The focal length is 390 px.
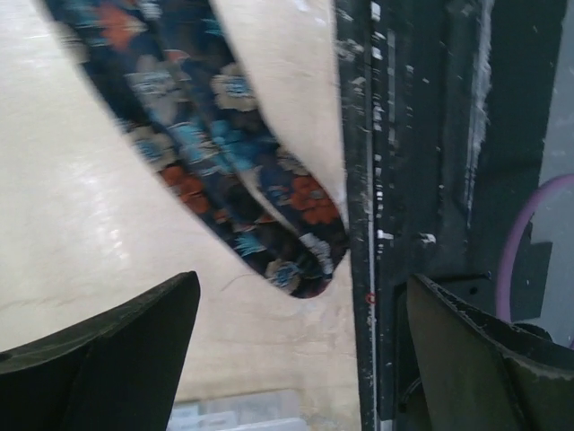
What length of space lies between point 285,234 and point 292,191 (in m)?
0.027

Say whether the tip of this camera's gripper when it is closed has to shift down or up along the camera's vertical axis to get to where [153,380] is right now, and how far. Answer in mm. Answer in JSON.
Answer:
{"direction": "down", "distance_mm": 21}

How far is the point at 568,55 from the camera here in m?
0.214

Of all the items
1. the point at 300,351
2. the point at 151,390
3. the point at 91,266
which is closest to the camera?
the point at 151,390

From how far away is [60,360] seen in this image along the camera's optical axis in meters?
0.074

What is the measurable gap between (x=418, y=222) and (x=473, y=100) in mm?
81

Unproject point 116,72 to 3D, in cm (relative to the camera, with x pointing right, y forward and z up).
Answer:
(-8.7, 20.5, 7.3)

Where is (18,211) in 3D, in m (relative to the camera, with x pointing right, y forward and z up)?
(-0.149, 0.228, 0.002)

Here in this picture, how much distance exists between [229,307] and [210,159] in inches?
4.01

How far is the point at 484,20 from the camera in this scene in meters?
0.204

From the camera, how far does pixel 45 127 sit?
0.699 ft

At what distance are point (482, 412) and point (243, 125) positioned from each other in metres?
0.180

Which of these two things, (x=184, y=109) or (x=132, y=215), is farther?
(x=132, y=215)

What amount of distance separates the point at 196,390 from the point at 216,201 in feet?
0.489

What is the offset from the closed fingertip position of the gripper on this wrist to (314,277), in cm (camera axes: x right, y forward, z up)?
(1.1, 9.2, -1.4)

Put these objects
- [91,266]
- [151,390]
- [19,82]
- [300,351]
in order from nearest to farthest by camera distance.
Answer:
[151,390] < [19,82] < [91,266] < [300,351]

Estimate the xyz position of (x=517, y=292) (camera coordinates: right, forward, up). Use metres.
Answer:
(0.172, 0.272, -0.057)

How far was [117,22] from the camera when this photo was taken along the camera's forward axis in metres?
0.197

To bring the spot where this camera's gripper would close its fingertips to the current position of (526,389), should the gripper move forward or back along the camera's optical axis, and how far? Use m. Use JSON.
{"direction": "back", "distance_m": 0.089}

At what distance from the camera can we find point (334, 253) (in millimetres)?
243

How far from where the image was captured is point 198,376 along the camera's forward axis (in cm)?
28.2

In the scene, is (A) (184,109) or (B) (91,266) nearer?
(A) (184,109)

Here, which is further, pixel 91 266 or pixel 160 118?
pixel 91 266

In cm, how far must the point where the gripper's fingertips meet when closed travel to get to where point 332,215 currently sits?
9.5

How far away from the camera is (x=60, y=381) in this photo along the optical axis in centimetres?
7.3

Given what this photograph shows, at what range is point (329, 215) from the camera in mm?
236

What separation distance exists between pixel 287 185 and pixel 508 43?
0.150 meters
